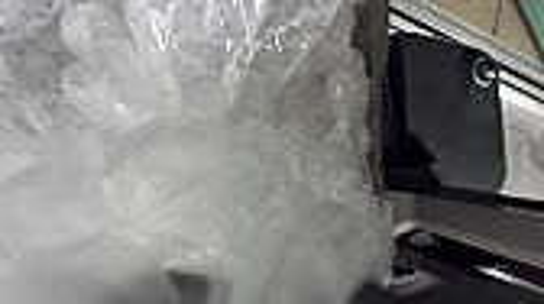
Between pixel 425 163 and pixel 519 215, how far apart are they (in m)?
0.295

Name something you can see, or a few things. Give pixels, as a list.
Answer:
- translucent plastic trash bag (195, 169)

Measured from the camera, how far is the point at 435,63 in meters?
0.542

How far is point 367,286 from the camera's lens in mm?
86

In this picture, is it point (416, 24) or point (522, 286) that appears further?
point (416, 24)

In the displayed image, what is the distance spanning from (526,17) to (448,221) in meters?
1.105

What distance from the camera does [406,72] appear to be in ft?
1.707

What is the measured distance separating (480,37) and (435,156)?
640 millimetres

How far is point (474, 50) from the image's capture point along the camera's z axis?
22.58 inches

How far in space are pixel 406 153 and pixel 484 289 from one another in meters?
0.340

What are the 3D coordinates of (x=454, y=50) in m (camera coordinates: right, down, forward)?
(0.349, -0.196, 0.559)

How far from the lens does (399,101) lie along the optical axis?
0.521m

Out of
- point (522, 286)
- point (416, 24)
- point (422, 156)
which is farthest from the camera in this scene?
point (416, 24)

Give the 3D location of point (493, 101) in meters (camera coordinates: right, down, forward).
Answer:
(0.435, -0.099, 0.575)

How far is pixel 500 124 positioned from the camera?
22.77 inches

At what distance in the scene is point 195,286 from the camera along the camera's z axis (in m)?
0.111

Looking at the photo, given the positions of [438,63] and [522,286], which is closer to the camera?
[522,286]

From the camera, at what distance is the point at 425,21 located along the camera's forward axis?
844 mm
